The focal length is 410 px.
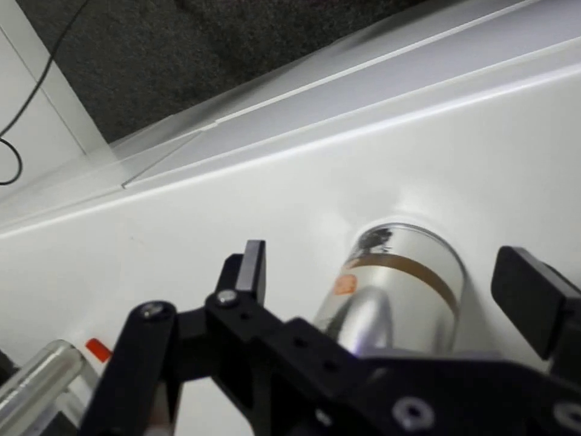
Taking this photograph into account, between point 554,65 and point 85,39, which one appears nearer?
point 554,65

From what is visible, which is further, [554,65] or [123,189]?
[123,189]

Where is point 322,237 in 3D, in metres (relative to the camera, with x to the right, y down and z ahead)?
(0.022, 0.014, 0.293)

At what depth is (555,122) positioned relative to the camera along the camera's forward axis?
190 mm

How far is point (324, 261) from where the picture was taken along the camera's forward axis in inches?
12.01

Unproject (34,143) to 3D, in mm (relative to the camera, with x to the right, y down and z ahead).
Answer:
(-1029, -299, 1650)

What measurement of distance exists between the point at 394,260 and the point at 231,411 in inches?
15.74

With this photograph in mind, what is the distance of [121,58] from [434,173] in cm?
155.5

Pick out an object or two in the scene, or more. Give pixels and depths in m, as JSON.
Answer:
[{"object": "can", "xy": [404, 297], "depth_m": 0.210}]

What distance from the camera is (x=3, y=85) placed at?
156.6cm

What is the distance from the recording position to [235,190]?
1.004 feet

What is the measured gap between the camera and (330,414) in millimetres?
79

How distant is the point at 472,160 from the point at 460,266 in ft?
0.236

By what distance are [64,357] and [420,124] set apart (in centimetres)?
68.3

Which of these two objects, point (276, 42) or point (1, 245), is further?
point (276, 42)

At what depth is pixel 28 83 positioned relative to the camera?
1645mm

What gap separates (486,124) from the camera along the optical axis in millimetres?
204

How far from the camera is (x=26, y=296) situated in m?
0.647
